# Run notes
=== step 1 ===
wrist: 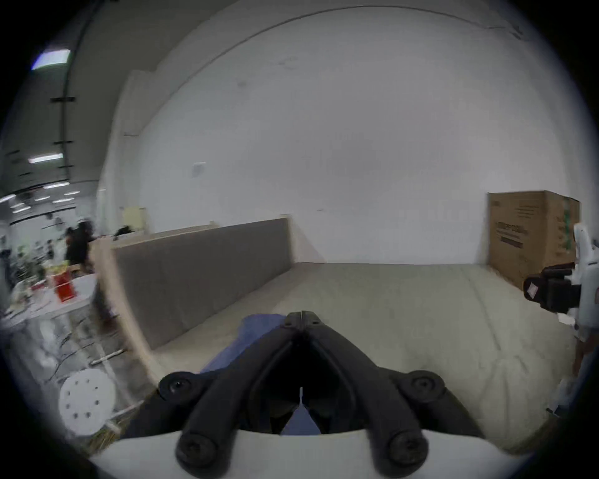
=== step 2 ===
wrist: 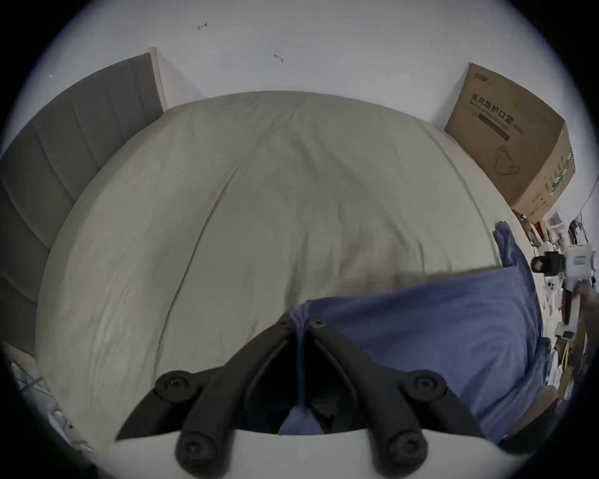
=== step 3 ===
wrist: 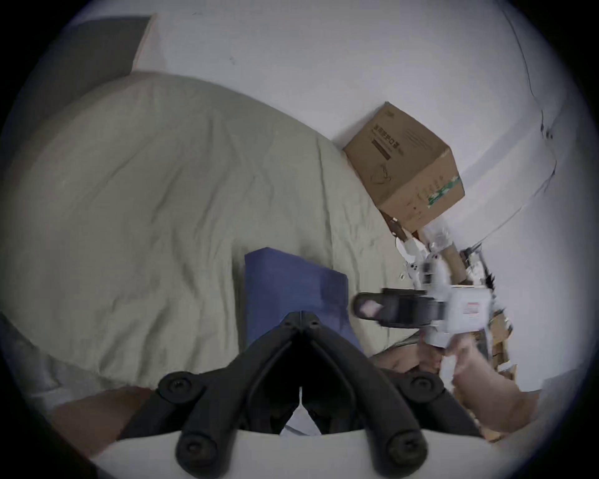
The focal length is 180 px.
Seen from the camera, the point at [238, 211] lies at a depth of 30.8 cm.
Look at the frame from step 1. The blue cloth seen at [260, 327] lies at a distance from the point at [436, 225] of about 119.7 cm.
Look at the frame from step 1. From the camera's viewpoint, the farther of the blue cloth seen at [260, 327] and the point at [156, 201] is the point at [156, 201].
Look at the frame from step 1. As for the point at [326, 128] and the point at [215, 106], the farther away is the point at [215, 106].
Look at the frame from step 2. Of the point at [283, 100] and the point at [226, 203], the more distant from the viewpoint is the point at [283, 100].
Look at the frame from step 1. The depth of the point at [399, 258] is 110.5 cm.
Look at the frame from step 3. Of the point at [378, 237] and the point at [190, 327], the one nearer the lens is the point at [190, 327].
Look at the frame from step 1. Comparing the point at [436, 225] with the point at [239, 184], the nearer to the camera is the point at [436, 225].
